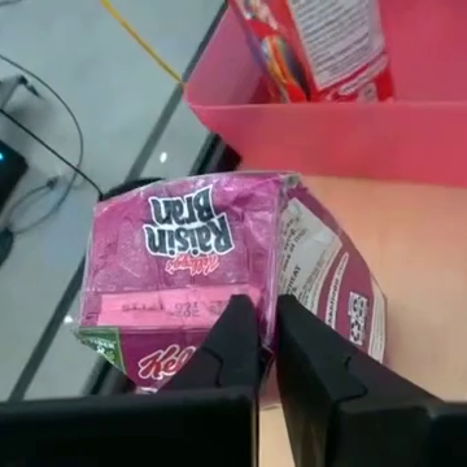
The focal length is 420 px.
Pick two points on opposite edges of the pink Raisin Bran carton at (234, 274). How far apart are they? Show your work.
Real size ≈ 9.1 cm
Edge pixels: (82, 295), (362, 258)
Size in the image = √((362 − 82)² + (295 − 258)²) = 282 px
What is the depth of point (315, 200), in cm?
12.5
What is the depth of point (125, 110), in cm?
202.0
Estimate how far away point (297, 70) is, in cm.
19.5
